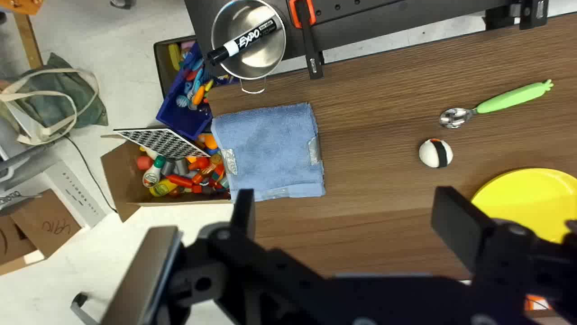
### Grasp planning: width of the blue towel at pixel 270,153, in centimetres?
I'd put it at 17.3 cm.

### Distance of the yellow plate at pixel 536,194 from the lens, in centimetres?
Depth: 53.8 cm.

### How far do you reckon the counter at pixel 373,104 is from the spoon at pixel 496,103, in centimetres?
My estimate is 17.6 cm.

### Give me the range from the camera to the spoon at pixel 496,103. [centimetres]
48.9 cm, roughly.

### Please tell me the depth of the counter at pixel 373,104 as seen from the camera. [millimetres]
Estimated at 526 mm.

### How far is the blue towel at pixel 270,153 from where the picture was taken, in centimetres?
I'd estimate 57.1 cm.

